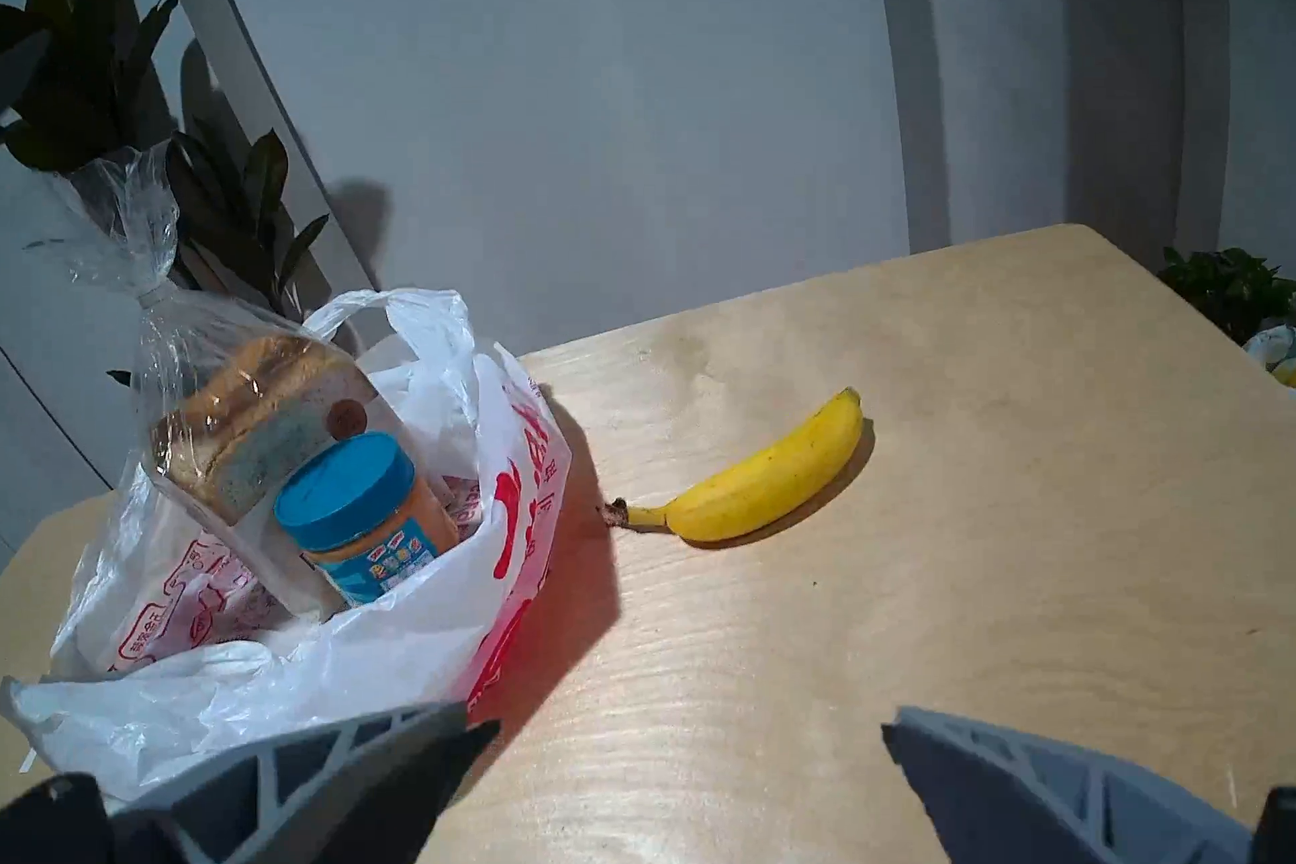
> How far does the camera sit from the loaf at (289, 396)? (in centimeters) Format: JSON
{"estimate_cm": 33.8}
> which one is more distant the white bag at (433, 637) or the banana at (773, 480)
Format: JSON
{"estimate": "banana"}
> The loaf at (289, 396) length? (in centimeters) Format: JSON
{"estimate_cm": 11.4}
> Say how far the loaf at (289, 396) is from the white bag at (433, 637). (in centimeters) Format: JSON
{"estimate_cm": 17.6}
